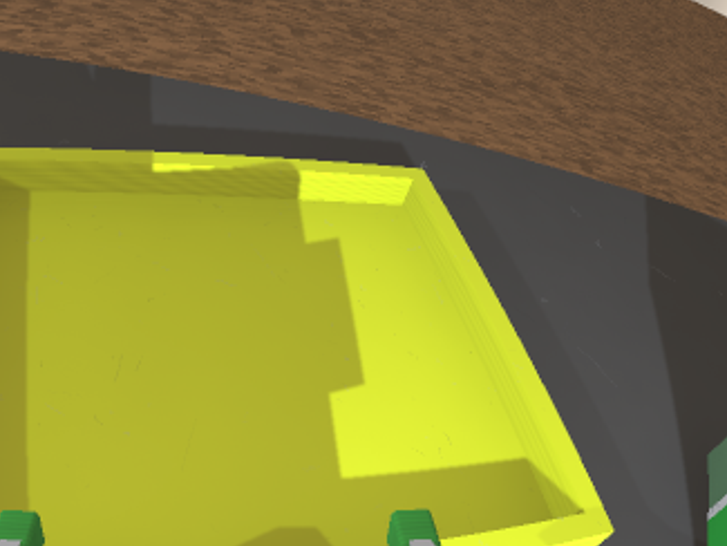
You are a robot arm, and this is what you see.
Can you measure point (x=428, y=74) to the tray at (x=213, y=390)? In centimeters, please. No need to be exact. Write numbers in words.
two hundred centimetres
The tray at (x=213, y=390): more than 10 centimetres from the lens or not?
yes
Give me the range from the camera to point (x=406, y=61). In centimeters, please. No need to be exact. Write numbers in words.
two hundred twelve centimetres
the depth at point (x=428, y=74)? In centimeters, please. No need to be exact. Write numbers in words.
two hundred ten centimetres
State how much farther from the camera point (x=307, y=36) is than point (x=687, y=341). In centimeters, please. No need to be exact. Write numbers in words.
one hundred seventy-four centimetres
